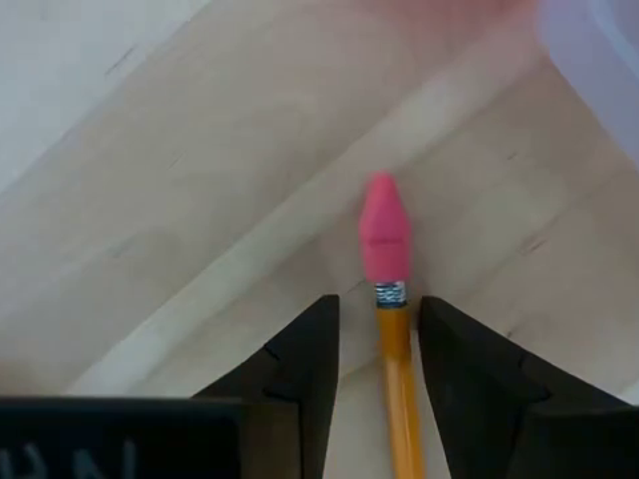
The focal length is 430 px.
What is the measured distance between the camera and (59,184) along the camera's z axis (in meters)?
0.11

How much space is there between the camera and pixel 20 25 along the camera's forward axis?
4.16 inches

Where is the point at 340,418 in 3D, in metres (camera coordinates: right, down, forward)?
(0.005, 0.046, 0.111)

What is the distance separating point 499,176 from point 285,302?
60 millimetres

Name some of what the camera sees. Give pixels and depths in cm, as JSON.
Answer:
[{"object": "orange pencil", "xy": [397, 386], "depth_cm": 10.2}, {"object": "pink eraser", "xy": [385, 222], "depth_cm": 9.8}]

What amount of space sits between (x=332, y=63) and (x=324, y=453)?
8.5 centimetres

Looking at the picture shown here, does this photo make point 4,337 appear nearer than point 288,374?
No

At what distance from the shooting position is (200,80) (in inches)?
4.08

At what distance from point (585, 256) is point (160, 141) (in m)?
0.11

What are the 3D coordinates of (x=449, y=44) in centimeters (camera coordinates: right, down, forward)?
(3.0, -4.5, 9.8)

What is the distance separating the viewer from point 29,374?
0.12 metres

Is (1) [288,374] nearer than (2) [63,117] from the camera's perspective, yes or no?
Yes

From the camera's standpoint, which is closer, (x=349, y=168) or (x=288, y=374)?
(x=288, y=374)

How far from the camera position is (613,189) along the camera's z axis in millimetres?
99

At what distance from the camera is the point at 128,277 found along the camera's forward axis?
0.11m

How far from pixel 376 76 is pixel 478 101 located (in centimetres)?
2.5

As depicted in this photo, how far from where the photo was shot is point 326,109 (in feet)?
0.34

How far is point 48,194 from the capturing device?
0.360 feet
